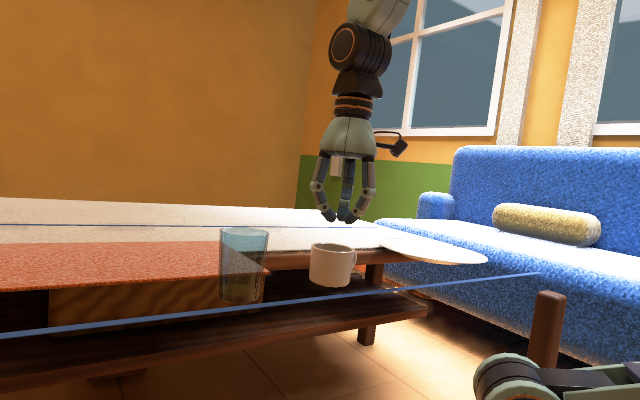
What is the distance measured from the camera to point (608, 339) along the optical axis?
105.9 centimetres

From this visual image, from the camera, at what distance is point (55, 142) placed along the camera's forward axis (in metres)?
3.386

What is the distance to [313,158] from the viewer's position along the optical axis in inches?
149.42

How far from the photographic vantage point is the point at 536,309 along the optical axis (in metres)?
0.890

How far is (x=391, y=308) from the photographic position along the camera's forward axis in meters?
1.063

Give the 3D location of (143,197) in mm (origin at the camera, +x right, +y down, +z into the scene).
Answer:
(-1740, -25, 3843)

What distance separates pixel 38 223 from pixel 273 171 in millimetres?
3816

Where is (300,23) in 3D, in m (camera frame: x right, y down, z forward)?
(-0.228, -2.062, 4.554)

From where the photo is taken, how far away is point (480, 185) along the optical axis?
2075 mm

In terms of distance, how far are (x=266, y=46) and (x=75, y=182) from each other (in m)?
2.390

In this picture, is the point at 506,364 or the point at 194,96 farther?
the point at 194,96

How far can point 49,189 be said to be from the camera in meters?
3.406

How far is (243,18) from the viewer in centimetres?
417.0

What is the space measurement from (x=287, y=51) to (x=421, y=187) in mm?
2679

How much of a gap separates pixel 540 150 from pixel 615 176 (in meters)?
0.340

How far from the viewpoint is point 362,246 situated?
0.963 metres

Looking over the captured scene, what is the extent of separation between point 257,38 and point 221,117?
0.971m

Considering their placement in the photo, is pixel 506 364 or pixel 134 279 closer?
pixel 506 364

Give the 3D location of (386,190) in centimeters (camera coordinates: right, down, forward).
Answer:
(50.3, -7.2, 295.0)

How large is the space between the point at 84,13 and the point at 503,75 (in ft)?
11.230

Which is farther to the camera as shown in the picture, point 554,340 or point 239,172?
point 239,172

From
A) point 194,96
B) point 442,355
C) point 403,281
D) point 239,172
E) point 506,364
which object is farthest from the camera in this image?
point 239,172

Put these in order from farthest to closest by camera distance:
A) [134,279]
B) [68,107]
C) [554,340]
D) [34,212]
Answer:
[68,107]
[34,212]
[554,340]
[134,279]
